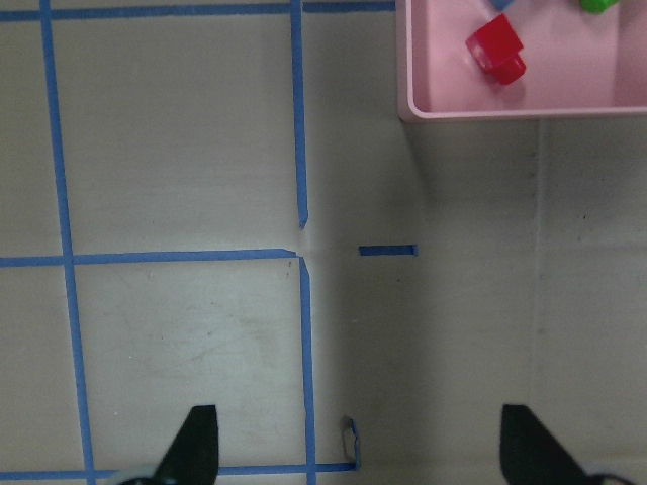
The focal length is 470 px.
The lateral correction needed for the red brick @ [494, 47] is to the right.
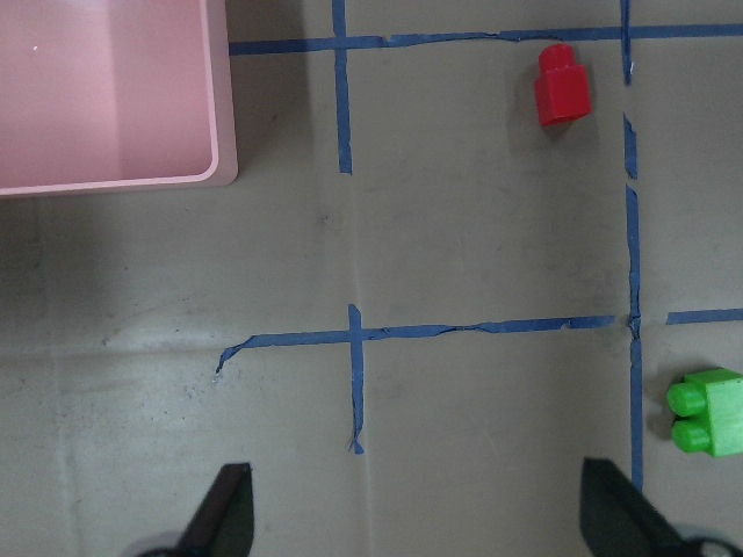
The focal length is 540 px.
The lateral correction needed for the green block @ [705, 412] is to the right.
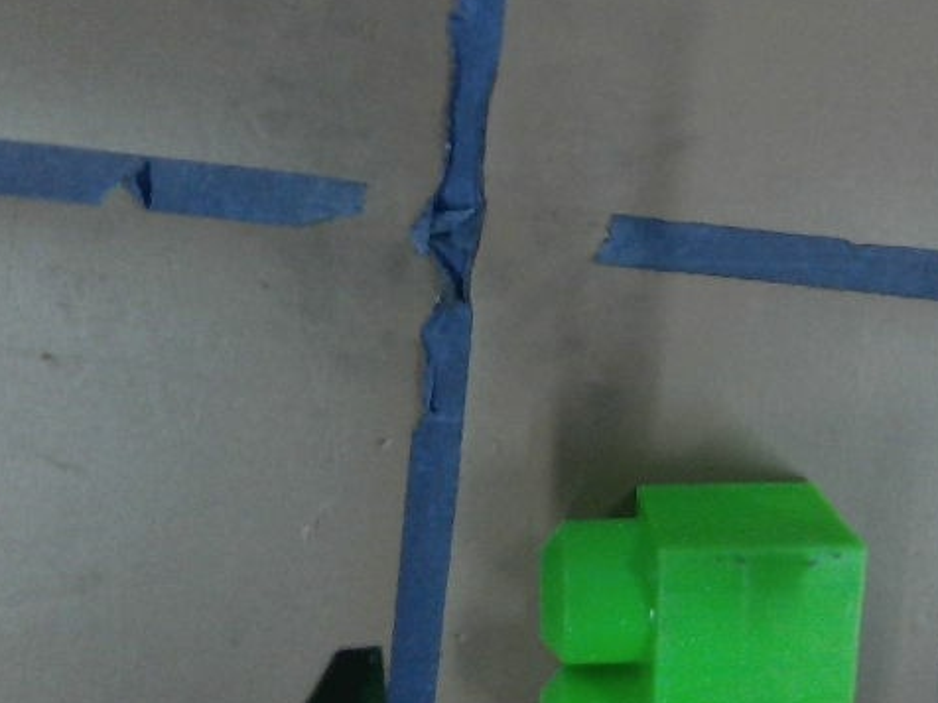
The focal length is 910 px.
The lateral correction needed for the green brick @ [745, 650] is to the right.
